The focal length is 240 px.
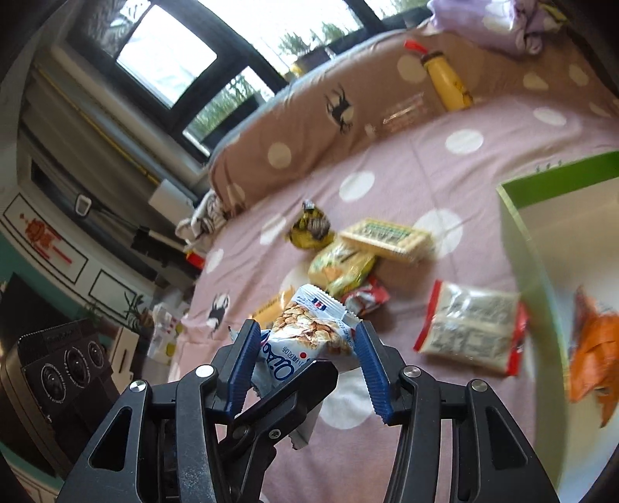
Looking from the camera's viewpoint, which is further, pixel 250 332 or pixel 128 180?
pixel 128 180

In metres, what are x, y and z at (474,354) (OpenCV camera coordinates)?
(0.129, 0.070, 0.142)

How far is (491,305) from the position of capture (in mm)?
153

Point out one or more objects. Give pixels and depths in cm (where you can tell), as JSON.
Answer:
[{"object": "red-edged clear pack", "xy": [470, 328]}, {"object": "orange packet", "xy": [591, 348]}, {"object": "white-and-blue nut packet", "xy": [309, 332], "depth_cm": 12.0}]

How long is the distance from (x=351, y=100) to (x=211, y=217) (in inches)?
21.40

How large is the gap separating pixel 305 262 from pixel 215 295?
9.29 inches

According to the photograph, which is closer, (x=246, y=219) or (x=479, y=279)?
(x=479, y=279)

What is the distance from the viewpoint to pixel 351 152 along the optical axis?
50.7 centimetres

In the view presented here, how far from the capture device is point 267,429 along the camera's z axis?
72mm

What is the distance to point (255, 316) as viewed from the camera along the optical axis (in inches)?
12.66

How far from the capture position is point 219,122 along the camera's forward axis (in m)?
1.131

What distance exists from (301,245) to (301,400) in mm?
279

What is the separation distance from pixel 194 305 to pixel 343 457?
0.484 meters

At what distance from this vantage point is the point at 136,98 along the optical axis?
86.2 cm

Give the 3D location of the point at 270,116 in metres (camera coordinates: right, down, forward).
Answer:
(-0.095, -0.382, 0.524)

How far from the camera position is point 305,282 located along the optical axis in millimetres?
337

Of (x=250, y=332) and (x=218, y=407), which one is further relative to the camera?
(x=250, y=332)

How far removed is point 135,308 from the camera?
6.128ft
